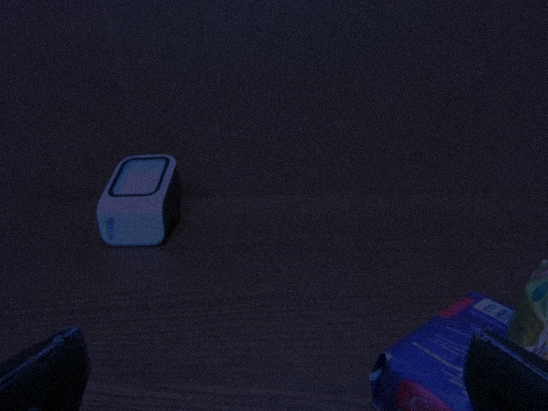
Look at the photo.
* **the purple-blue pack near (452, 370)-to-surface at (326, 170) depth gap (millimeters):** 381
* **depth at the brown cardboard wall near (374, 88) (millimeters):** 556
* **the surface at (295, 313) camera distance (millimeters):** 377
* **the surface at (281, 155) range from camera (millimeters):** 614
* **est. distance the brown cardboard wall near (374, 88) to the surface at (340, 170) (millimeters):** 131
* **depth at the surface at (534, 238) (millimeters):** 464
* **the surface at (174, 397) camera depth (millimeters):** 299
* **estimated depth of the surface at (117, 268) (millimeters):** 474
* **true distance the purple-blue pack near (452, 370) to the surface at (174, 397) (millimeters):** 202
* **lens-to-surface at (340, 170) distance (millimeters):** 612
